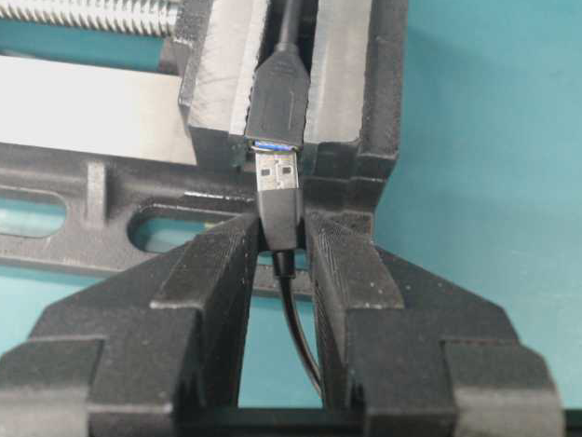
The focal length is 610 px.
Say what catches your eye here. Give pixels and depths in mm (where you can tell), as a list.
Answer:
- USB cable [280, 209]
- fixed female connector [277, 101]: 209 mm

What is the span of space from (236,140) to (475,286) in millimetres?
126

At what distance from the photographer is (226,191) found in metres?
0.250

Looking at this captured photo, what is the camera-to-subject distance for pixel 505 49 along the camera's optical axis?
0.981 feet

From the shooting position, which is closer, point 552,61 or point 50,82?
point 50,82

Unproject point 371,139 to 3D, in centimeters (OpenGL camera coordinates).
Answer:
(2.9, 2.9, -22.2)

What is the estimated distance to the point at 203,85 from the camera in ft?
0.684

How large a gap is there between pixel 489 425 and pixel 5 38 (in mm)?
276

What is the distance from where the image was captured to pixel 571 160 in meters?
0.286

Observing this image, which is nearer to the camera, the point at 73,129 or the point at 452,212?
the point at 73,129

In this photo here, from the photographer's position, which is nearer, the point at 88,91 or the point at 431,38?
the point at 88,91

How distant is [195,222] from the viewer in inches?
10.23

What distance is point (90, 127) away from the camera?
0.755ft

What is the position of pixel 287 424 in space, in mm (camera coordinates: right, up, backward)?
(0, -26, -77)

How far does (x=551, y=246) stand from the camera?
10.73 inches

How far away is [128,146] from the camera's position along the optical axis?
0.754ft

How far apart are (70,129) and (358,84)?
4.30 inches
